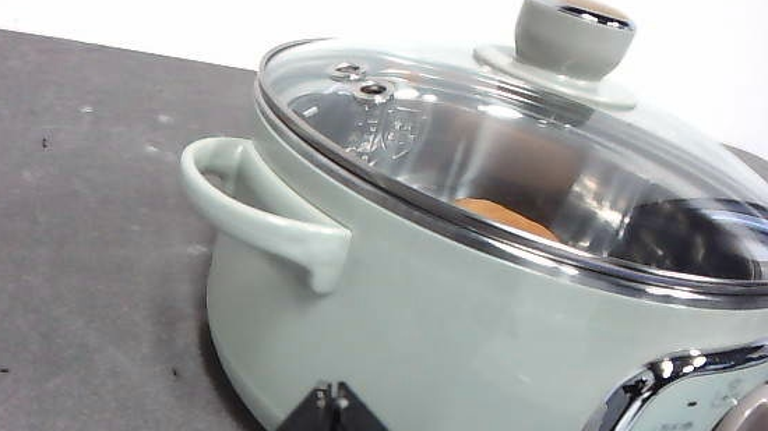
Along the gripper's pointing direction, would the steamer @ x=433, y=345 lie beyond a 120 mm advance? Write 1 for yes and 0 for no.
=> 0
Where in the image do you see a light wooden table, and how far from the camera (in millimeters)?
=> not visible
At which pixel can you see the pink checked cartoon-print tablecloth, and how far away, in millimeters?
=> no pink checked cartoon-print tablecloth visible
